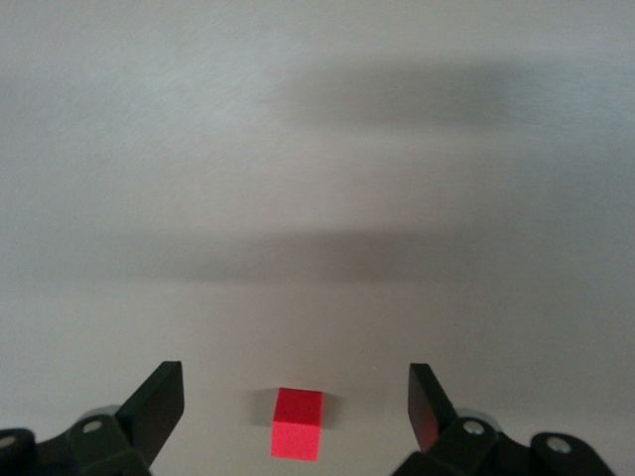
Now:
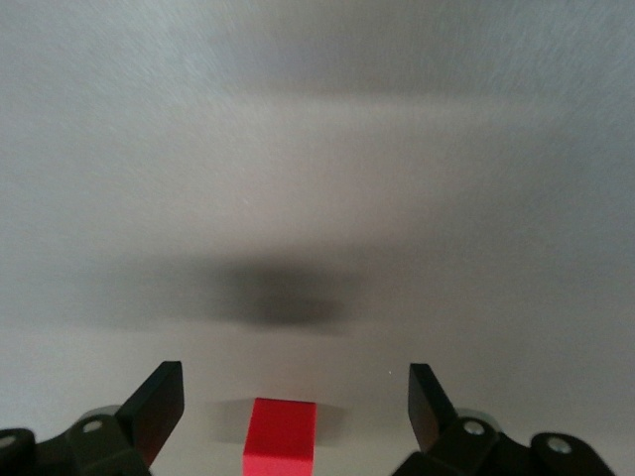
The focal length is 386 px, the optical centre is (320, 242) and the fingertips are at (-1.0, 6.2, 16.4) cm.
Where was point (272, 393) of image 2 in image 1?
[292, 383]
